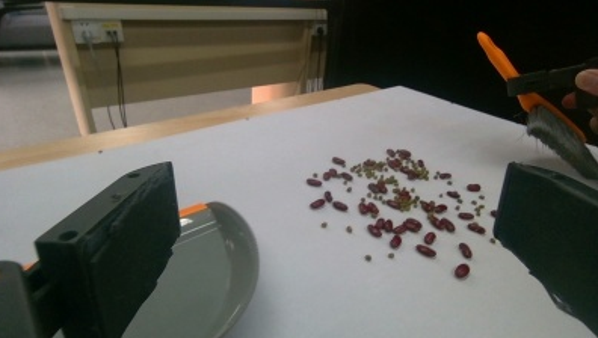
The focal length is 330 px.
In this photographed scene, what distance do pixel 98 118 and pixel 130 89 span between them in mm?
185

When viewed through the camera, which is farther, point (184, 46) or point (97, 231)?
point (184, 46)

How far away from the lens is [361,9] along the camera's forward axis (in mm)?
1375

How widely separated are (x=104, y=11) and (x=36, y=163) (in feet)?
3.90

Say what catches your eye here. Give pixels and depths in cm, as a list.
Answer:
- dustpan [209,275]: 23.3 cm
- beans [397,207]: 32.1 cm

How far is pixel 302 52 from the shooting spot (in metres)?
1.88

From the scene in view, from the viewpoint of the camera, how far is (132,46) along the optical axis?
4.482ft

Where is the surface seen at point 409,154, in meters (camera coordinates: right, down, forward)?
(0.144, -0.019, 0.425)

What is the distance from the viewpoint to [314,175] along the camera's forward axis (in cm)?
36.3

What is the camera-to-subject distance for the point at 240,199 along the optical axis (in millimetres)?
318

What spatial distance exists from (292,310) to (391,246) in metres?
0.10

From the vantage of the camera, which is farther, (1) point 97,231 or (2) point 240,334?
(2) point 240,334

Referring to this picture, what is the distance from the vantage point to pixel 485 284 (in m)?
0.24

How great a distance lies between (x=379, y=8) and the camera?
128.8 cm

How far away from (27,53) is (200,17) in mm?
2570

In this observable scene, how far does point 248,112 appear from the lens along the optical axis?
0.57 m

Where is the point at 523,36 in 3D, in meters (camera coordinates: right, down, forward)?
(0.602, -0.355, 0.867)

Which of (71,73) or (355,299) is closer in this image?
(355,299)
